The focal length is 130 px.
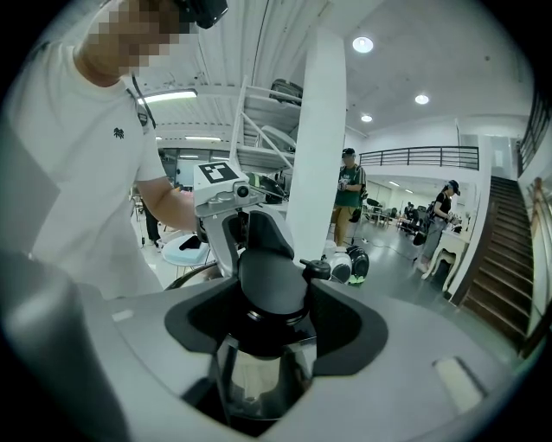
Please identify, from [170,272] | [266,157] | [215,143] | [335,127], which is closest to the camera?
[335,127]

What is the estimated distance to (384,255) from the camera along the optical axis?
205.1 cm

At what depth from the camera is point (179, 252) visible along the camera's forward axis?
0.78 meters

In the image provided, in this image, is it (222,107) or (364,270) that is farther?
(222,107)

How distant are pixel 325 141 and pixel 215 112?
3.51m

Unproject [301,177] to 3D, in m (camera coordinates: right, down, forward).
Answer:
(0.165, -0.280, 0.811)

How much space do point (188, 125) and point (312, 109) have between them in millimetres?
4646

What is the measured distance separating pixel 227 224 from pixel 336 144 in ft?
2.95

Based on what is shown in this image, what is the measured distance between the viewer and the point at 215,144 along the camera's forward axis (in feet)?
15.15

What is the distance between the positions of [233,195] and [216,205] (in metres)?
0.03

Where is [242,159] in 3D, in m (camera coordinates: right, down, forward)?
(-0.370, -0.679, 1.341)

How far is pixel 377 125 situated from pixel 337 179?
7535 millimetres

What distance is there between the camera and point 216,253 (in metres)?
0.13

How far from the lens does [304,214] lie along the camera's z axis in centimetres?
85.5

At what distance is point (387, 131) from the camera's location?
448.1cm

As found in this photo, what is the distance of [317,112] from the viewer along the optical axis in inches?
26.81

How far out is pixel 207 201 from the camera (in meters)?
0.18

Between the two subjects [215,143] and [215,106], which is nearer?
[215,106]

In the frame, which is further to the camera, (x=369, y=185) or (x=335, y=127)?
(x=369, y=185)

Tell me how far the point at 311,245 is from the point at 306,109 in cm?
97.1

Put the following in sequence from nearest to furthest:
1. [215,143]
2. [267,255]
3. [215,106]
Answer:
[267,255] < [215,106] < [215,143]

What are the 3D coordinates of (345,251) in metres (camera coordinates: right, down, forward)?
(0.626, 0.276, 1.084)

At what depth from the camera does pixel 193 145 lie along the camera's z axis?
4.42 meters
